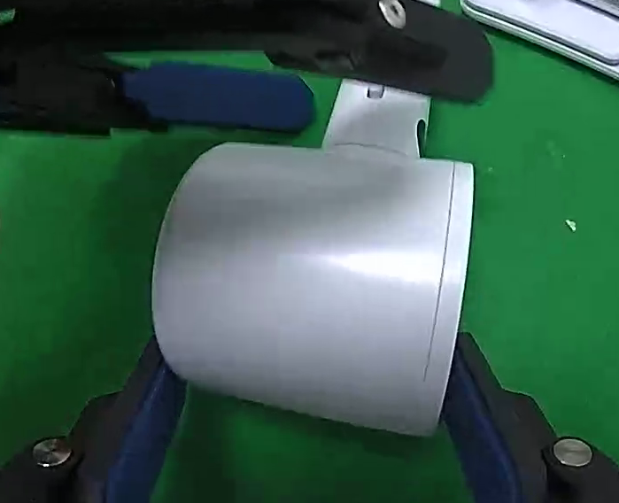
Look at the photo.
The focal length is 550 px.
- point 450,270 observed depth: 8.9cm
- line length point 552,357 to point 563,407: 1.4cm
- camera range to point 552,357: 13.1cm
- point 379,299 depth from viewpoint: 9.0cm
